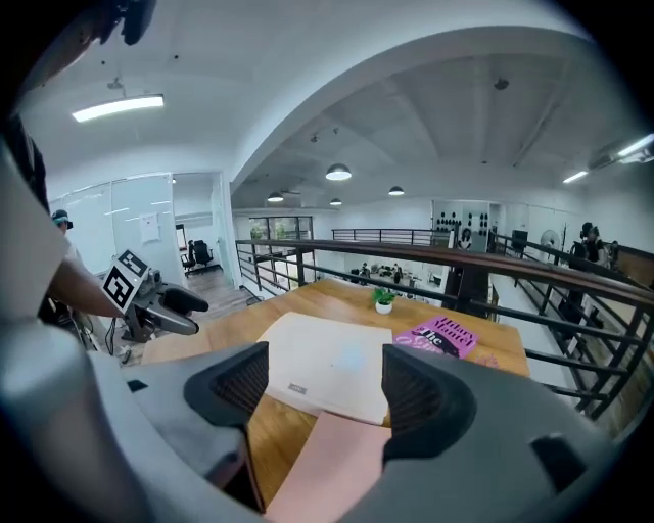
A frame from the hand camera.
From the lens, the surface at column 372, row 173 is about 5.57 m away.
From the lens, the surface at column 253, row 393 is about 0.07 m away.
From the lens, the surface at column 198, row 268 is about 4.56 m away.
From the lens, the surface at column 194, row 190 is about 3.78 m away.
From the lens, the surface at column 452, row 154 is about 3.52 m away.
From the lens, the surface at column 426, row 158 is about 4.09 m away.
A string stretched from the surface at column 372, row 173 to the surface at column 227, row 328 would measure 6.89 m.
